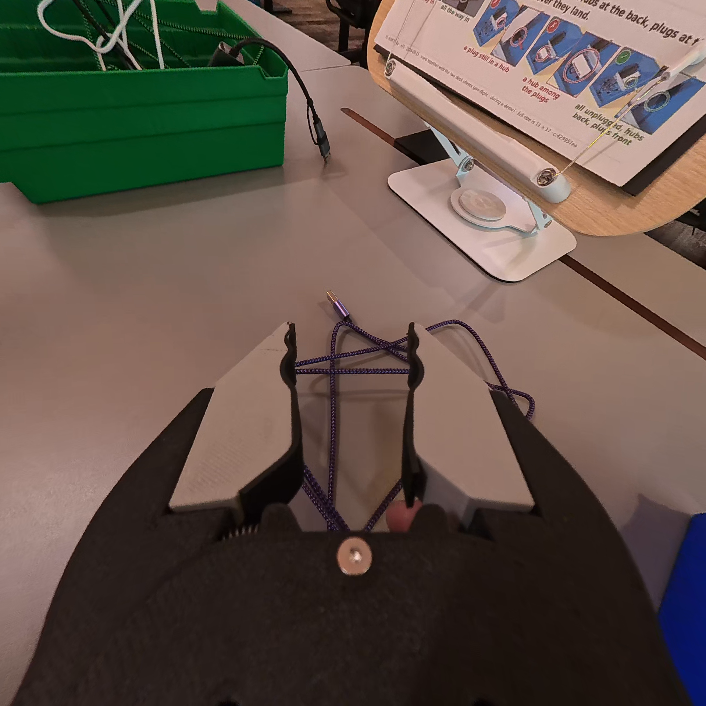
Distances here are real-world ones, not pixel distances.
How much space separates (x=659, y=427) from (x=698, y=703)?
0.19m

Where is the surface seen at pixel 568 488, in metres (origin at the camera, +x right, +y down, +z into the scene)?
(0.047, 0.030, 0.065)

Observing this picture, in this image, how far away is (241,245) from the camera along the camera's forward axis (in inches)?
11.96

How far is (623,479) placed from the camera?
0.23 m

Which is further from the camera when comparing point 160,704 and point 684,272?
point 684,272

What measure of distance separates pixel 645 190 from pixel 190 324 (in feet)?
1.13

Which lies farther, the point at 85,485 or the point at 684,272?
the point at 684,272

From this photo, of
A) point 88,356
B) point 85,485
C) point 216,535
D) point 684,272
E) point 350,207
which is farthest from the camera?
point 684,272

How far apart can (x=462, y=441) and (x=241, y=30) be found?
1.745 ft

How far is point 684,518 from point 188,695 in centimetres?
33.1

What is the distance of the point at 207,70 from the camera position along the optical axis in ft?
0.89

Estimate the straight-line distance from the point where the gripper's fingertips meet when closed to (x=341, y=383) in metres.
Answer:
0.10

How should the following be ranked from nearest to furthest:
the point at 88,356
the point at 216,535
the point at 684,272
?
the point at 216,535
the point at 88,356
the point at 684,272

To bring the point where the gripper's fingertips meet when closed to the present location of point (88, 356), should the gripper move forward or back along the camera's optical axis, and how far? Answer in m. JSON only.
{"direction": "forward", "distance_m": 0.068}

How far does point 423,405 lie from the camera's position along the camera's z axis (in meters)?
0.09

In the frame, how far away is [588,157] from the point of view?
0.672ft

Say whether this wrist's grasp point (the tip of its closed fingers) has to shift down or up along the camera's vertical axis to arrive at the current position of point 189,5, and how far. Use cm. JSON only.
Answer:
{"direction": "up", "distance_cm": 41.8}

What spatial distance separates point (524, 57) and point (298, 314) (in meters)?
0.27

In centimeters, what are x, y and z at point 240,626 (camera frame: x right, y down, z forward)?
(-1.6, 3.9, 4.2)

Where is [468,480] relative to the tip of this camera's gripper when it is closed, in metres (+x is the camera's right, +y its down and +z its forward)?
(0.026, 0.043, -0.087)

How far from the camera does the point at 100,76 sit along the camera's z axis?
241mm

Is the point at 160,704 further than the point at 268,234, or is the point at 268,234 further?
the point at 268,234

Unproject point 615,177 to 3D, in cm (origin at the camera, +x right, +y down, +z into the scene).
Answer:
(17.4, -11.6, 19.6)

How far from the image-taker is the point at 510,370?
0.879 feet

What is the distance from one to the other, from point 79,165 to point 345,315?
295mm

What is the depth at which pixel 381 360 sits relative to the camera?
0.26m

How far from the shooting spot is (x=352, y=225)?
1.134ft
